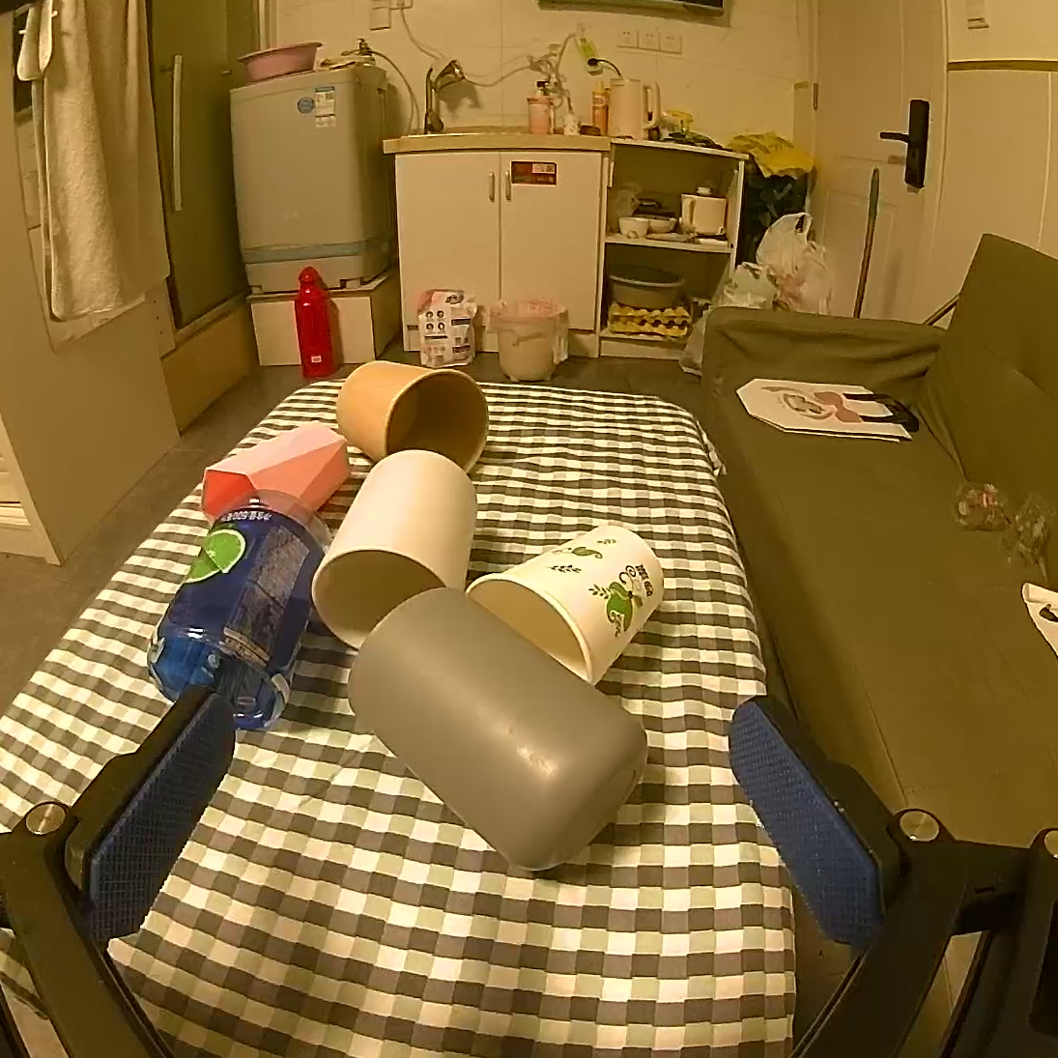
Assuming the camera doesn't move, which way should the blue bottle be pushed sideways so it sits in the horizontal centre of the image?
a) right b) left
a)
Moving the blue bottle toward the plain white cup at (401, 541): is that a move to the left or to the right in this view?
a) left b) right
b)
